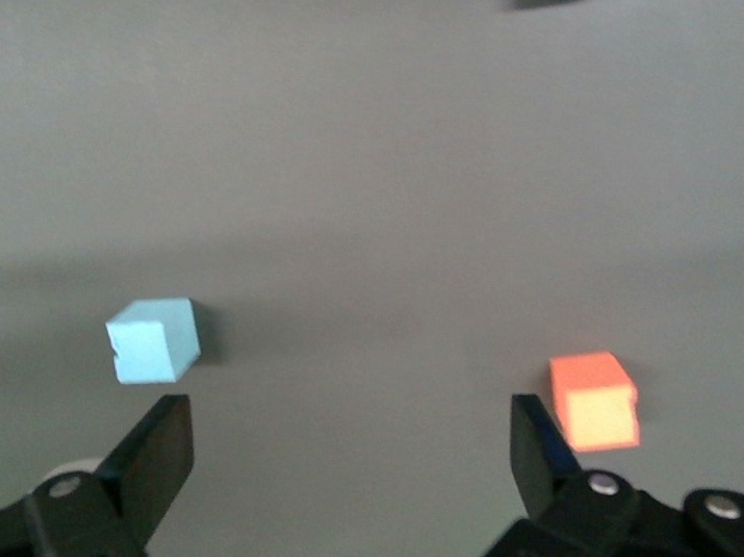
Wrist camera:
**How wide does the orange block located at <595, 394> measure?
A: 3.0 inches
B: 1.5 inches
C: 0.7 inches
D: 6.1 inches**
A

**Jaw opening for the light blue block located at <152, 332>?
A: 1.9 inches
B: 5.5 inches
C: 3.2 inches**
C

